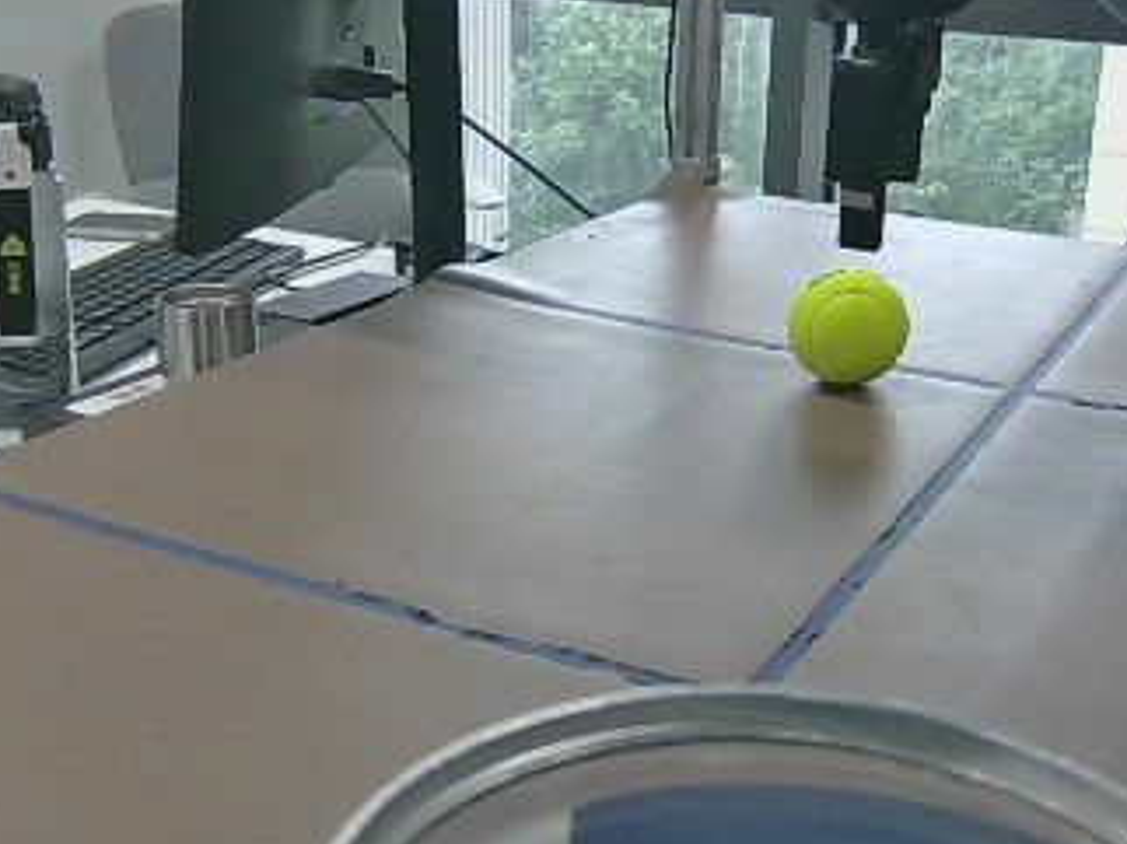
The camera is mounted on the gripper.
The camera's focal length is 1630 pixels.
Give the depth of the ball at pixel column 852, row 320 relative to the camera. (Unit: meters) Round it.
0.89

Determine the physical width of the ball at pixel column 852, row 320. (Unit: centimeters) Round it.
6

